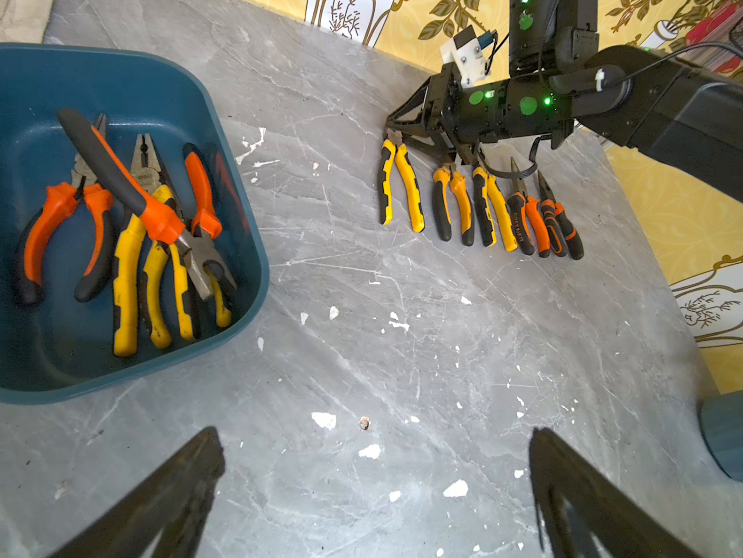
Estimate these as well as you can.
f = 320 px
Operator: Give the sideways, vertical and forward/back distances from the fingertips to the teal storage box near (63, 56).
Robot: Shift 9.3 inches to the left, 4.5 inches up and 8.7 inches forward.
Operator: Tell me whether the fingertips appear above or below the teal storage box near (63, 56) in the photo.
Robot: The fingertips appear below the teal storage box near (63, 56) in the photo.
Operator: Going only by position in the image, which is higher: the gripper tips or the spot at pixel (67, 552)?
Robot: In the image, the gripper tips appear higher than the spot at pixel (67, 552).
